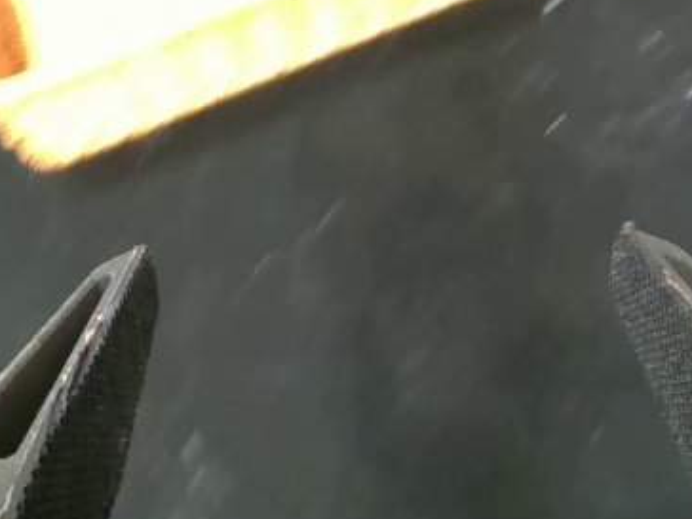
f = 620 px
Pixel <514, 172> lies at roughly 12.9 inches from the camera.
Pixel <206, 147> lies at roughly 13.9 inches from the camera.
The distance from the camera to pixel <419, 413> is 11.7 inches.
Measured from the camera, pixel <481, 280> is 12.3 inches away.
